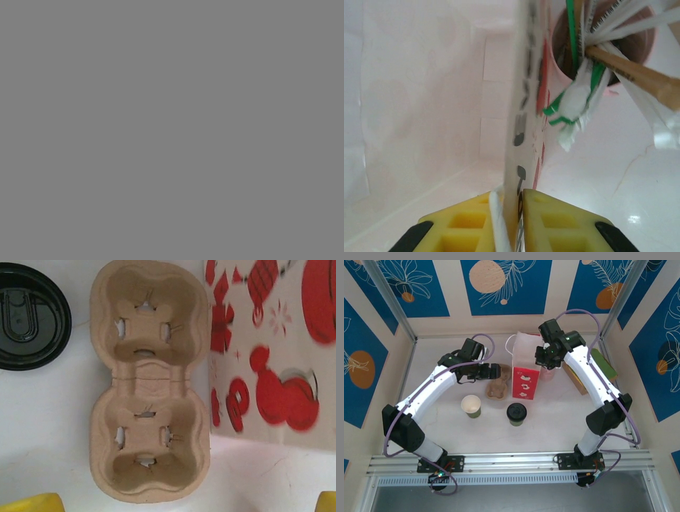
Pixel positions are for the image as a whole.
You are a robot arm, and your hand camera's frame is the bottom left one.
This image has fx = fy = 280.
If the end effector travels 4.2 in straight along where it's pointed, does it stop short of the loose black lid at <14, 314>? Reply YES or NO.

YES

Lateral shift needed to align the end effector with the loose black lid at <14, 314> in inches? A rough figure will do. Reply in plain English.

The side offset from the fingertips to the loose black lid at <14, 314> works out to 6 in left.

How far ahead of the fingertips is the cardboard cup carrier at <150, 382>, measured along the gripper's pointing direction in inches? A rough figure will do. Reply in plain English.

To be level with the cardboard cup carrier at <150, 382>, the gripper must still advance 6 in.

